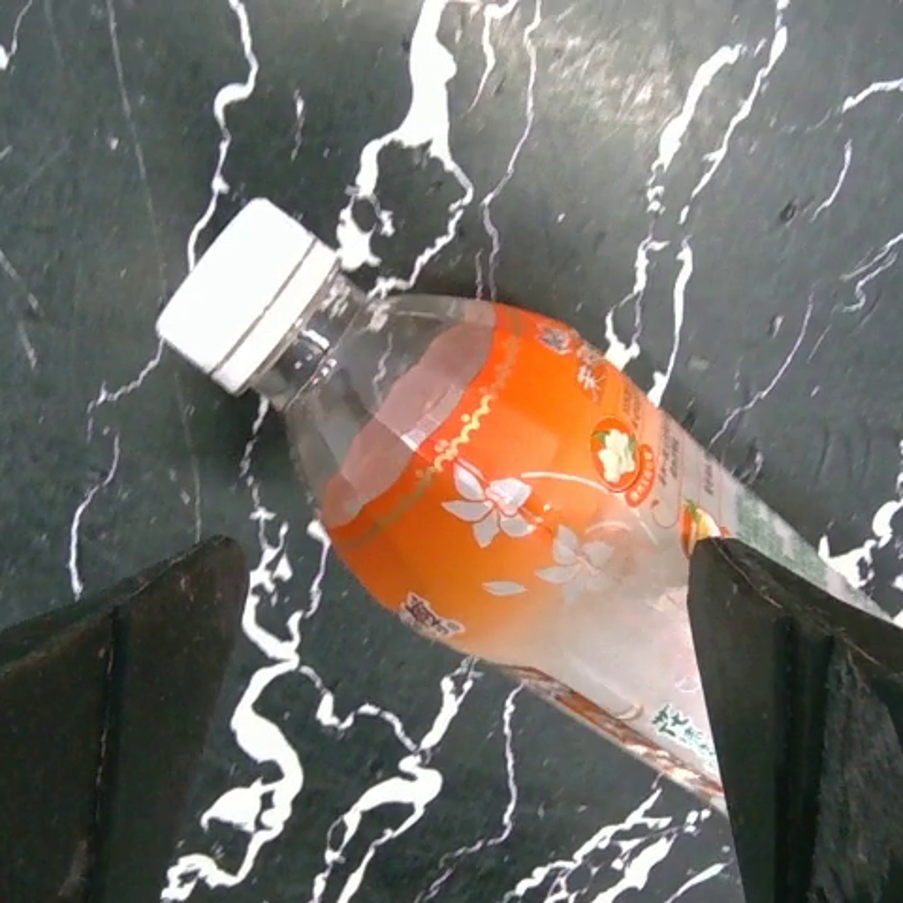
From the image, the width of the white cap near (264, 268) is estimated at 2 centimetres.
The camera is separated from the white cap near (264, 268) by 15 centimetres.
The orange plastic bottle near (520, 497) is at a depth of 14 centimetres.
End to end, the white cap near (264, 268) spans about 3 centimetres.
